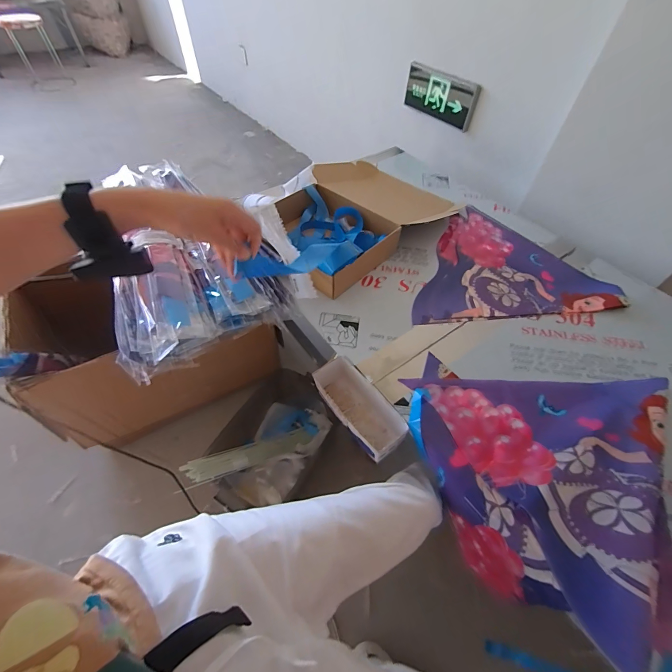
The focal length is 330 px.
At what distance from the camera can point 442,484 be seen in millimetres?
584

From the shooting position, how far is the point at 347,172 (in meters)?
1.12

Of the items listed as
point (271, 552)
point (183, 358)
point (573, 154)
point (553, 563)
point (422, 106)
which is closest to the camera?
point (271, 552)

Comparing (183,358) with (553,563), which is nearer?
(553,563)

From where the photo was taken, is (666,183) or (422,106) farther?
(422,106)

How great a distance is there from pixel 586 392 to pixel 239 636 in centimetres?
71.9

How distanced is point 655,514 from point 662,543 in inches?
1.70

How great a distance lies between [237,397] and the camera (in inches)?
44.05

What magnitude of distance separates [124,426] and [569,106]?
1628 millimetres

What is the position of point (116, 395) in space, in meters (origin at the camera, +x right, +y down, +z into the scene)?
(-0.572, 0.156, 0.847)

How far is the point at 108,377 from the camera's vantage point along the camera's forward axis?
0.80 m

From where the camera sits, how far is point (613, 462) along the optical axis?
571 mm

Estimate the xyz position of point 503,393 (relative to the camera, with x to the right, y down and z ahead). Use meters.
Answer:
(0.341, 0.118, 0.663)

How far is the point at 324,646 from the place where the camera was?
0.41m

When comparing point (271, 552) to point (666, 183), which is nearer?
point (271, 552)

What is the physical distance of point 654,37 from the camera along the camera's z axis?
2.650 feet

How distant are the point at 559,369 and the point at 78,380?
43.04 inches

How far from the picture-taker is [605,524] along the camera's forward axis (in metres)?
0.51

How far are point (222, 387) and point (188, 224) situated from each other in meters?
0.75

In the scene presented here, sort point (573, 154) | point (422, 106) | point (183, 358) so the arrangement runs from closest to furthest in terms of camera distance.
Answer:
1. point (183, 358)
2. point (573, 154)
3. point (422, 106)

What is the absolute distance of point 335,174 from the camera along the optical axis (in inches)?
42.29

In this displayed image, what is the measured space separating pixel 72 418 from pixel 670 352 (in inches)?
56.94

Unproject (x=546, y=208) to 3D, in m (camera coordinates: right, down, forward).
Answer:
(0.736, -0.448, 1.141)
